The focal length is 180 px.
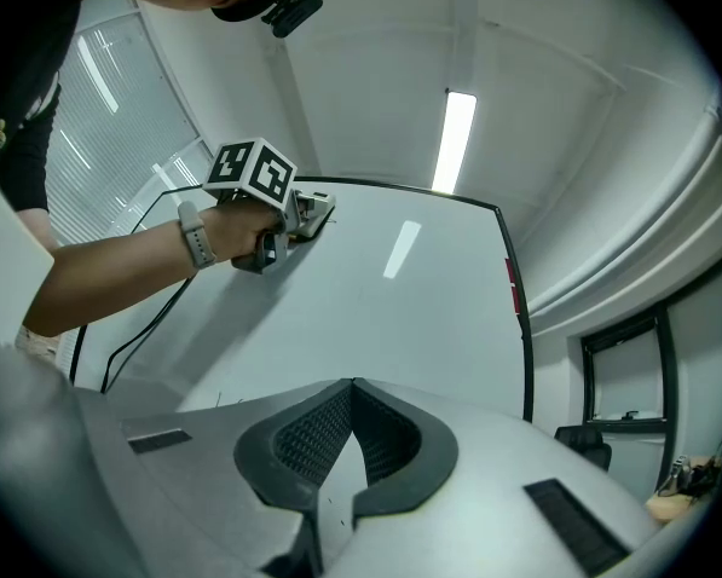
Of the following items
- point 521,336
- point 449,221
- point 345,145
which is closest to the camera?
point 521,336

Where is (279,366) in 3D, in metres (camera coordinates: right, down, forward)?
(-0.106, 0.103, 0.218)

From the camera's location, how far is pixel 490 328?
0.795ft

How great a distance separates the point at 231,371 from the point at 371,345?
0.658 ft

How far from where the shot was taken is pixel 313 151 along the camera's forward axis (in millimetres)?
1678

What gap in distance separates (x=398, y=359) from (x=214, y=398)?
0.263m

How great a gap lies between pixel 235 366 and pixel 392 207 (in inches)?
15.30

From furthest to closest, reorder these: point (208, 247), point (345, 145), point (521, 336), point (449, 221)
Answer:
point (345, 145) > point (449, 221) > point (521, 336) > point (208, 247)

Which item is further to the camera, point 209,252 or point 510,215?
point 510,215

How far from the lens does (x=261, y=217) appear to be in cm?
20.8

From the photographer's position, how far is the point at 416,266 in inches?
11.32

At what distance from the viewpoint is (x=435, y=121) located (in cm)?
117.3

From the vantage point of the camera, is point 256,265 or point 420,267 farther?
point 420,267

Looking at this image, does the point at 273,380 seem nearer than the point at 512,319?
Yes

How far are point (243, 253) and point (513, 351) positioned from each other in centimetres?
42.1

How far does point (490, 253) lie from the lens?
30.3 centimetres

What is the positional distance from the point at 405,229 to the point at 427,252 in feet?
0.200

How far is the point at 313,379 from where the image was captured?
0.700 ft

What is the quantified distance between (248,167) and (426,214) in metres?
0.314

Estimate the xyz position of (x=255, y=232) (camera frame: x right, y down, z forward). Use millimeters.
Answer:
(-141, -75, 219)

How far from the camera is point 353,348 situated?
23.1 centimetres

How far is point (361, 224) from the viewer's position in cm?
32.5

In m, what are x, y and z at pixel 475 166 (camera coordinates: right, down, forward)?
(1.115, -1.182, 1.389)
